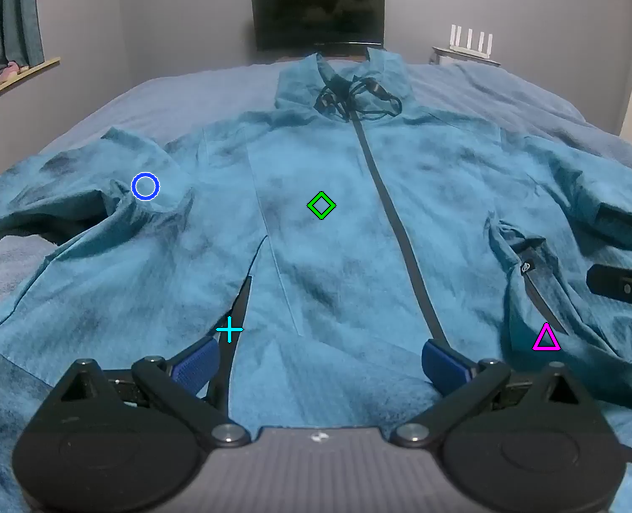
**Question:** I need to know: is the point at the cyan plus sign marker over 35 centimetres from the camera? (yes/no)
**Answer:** No

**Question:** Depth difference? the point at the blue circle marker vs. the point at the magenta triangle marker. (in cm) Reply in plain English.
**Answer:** I'd say 16.7 centimetres.

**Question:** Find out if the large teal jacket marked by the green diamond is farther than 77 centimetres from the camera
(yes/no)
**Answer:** No

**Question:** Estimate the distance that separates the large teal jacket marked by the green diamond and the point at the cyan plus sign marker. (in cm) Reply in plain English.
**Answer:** Approximately 19.0 centimetres.

